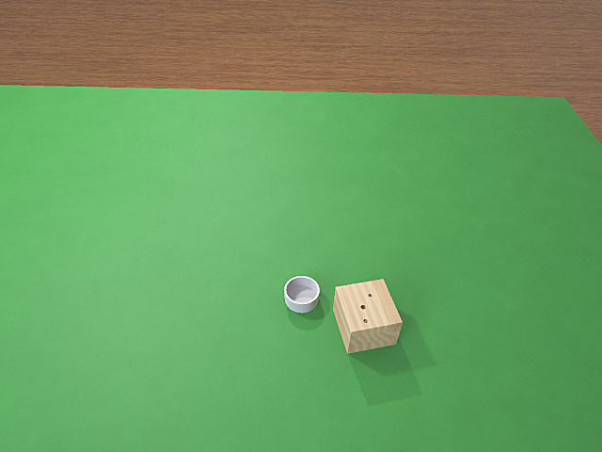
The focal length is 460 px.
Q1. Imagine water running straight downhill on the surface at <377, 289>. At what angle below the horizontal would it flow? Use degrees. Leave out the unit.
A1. 0

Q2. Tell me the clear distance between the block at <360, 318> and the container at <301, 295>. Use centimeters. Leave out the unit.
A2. 2.1

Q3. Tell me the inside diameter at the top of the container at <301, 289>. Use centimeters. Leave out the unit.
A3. 4.0

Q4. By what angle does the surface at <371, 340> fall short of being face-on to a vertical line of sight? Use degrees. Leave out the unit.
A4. 90

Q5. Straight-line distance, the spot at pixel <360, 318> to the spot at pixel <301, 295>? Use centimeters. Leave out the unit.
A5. 10.3

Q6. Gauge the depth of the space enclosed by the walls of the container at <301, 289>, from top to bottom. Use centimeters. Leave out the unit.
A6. 1.6

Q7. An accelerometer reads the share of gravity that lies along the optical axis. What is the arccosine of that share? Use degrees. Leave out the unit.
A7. 45

